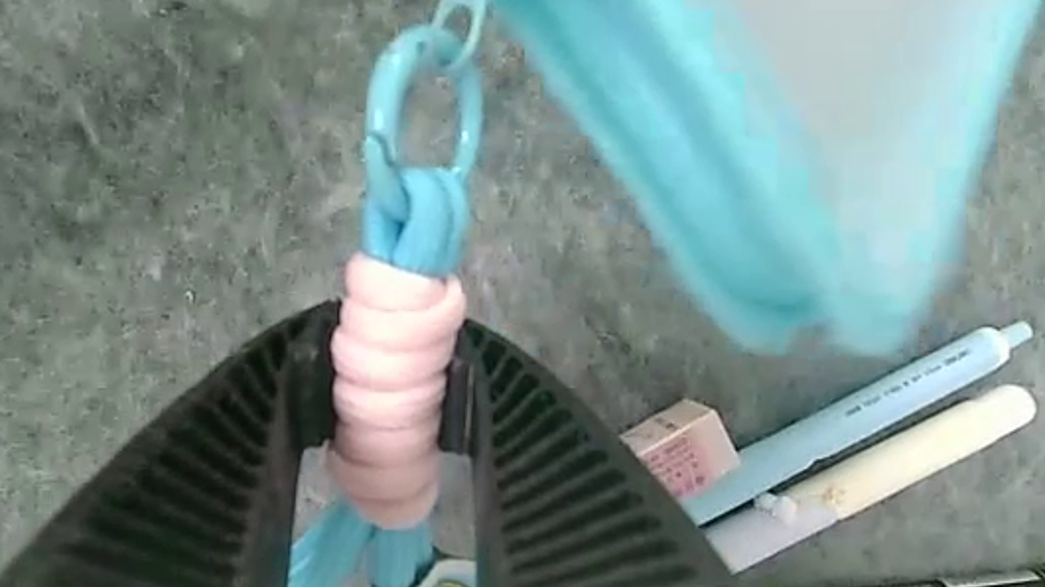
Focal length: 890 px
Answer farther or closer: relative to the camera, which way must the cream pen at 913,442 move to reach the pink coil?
closer
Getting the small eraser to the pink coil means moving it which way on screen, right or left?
left
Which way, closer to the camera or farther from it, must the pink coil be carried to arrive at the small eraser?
farther
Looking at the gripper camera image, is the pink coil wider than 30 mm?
No.
